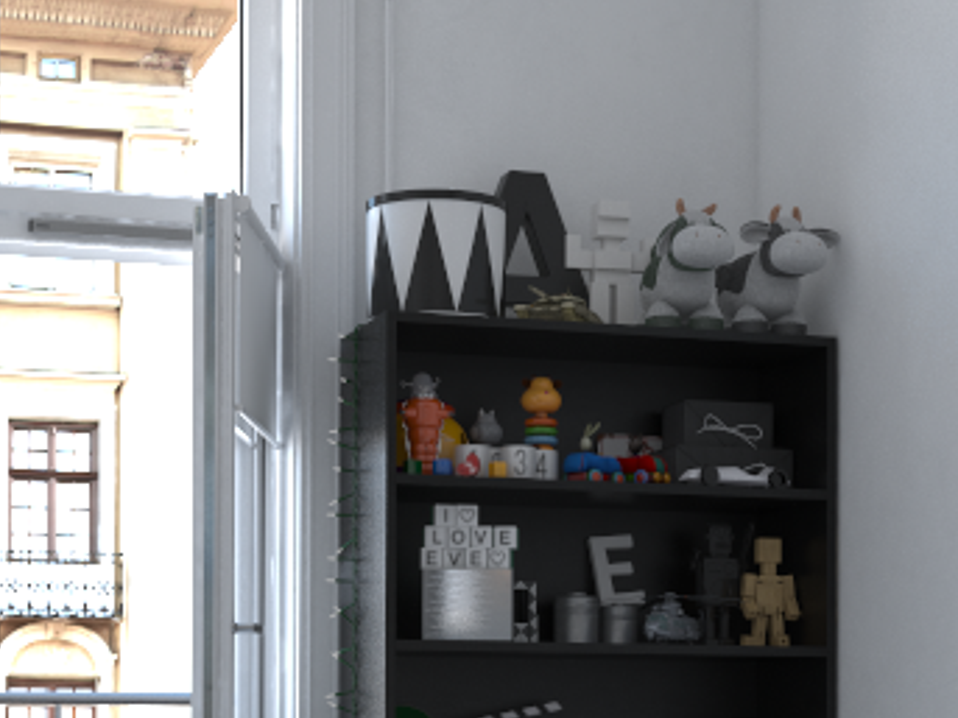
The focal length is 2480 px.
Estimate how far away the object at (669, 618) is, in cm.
487.7
